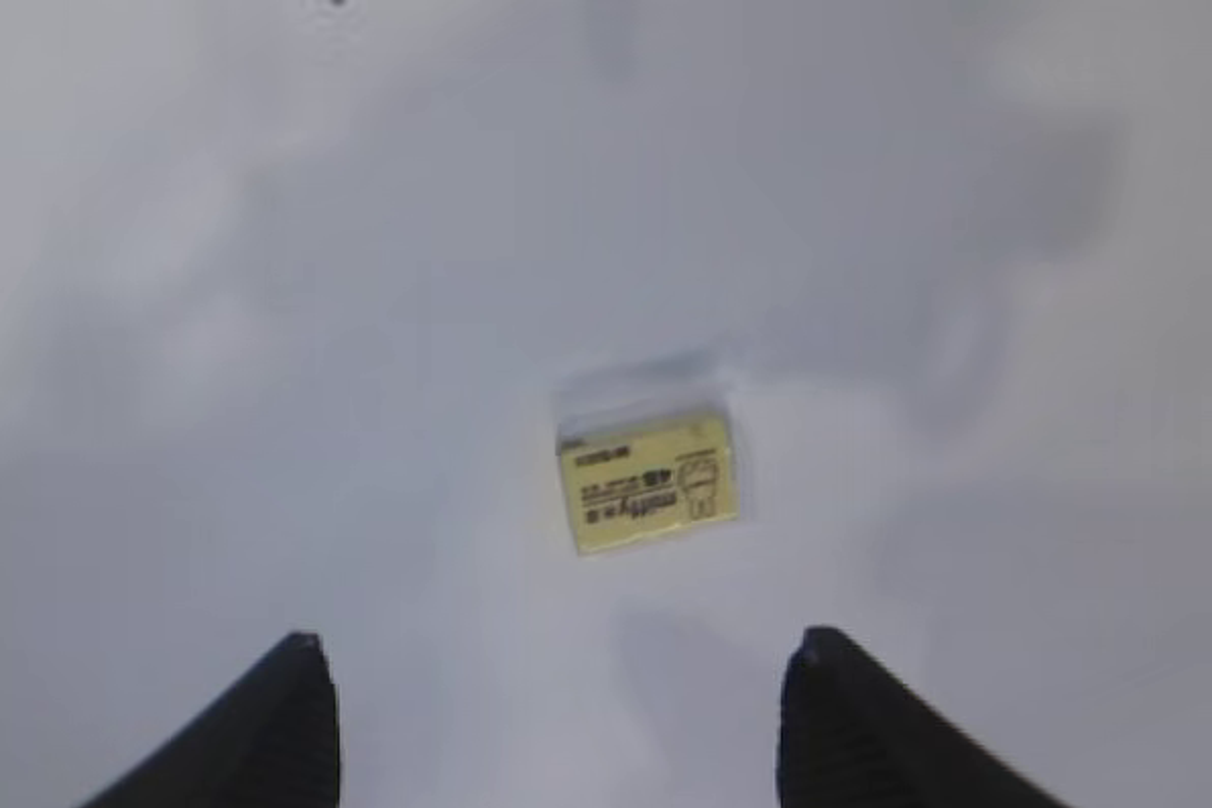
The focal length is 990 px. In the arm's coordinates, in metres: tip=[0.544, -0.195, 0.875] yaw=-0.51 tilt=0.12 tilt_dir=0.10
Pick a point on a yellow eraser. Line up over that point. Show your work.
Yellow eraser: pixel (647, 481)
Spot straight below the gripper: (507, 439)
Gap right in the picture ≈ 0.025 m
Gap up in the picture ≈ -0.006 m
Picture right, in the arm's axes = (cos(yaw), sin(yaw)) = (cos(-0.51), sin(-0.51)) = (0.873, -0.488)
Picture up, in the arm's axes = (-sin(yaw), cos(yaw)) = (0.488, 0.873)
Move = gap right × picture right + gap up × picture up = 0.025 × (0.873, -0.488) + (-0.006) × (0.488, 0.873) = (0.019, -0.017) m
Target = tip + move = (0.544, -0.195) + (0.019, -0.017) = (0.563, -0.212) m
Length of the move = √(0.019² + (-0.017)²) = 0.025 m
Lined up to begin with (within 0.02 m)? 0.025 ≥ 0.02, so no
